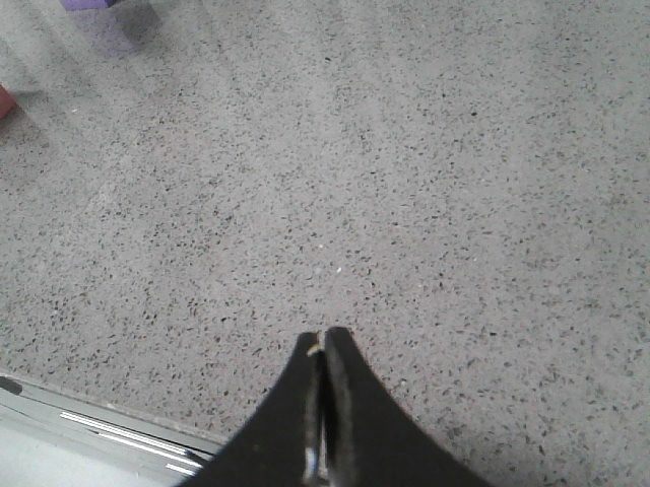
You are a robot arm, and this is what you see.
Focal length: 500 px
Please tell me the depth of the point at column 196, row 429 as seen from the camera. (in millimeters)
approx. 228 millimeters
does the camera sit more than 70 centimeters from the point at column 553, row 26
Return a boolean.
false
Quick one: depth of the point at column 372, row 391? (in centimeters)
approx. 8.5 centimeters
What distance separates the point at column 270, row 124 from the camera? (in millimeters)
approx. 347 millimeters
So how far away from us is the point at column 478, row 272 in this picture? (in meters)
approx. 0.242 meters
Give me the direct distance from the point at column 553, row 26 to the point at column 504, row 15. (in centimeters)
approx. 3.6 centimeters
